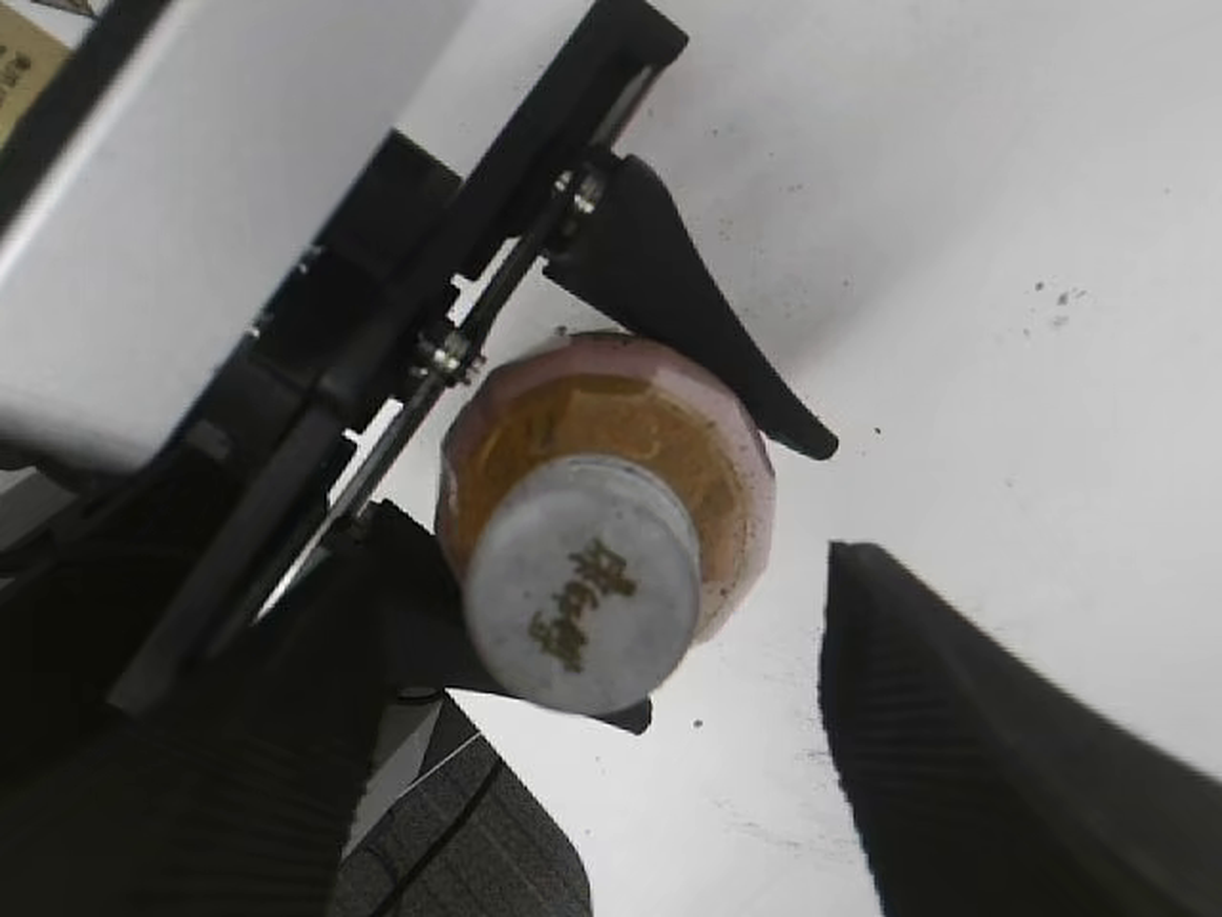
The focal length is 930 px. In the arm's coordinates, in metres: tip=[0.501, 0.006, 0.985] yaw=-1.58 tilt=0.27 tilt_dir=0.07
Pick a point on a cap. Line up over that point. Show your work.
Cap: pixel (581, 589)
Where the gripper would land: (606, 620)
Gap right in the picture ≈ -0.003 m
Gap up in the picture ≈ 0.009 m
Picture right, in the arm's axes = (cos(yaw), sin(yaw)) = (cos(-1.58), sin(-1.58)) = (-0.009, -1.000)
Picture up, in the arm's axes = (-sin(yaw), cos(yaw)) = (1.000, -0.009)
Move = gap right * picture right + gap up * picture up = -0.003 * (-0.009, -1.000) + 0.009 * (1.000, -0.009) = (0.009, 0.003) m
Target = tip + move = (0.501, 0.006) + (0.009, 0.003) = (0.510, 0.009) m
Distance to move = sqrt(0.009^2 + 0.003^2) = 0.009 m
Lined up already (within 0.02 m)? 0.009 < 0.02, so yes
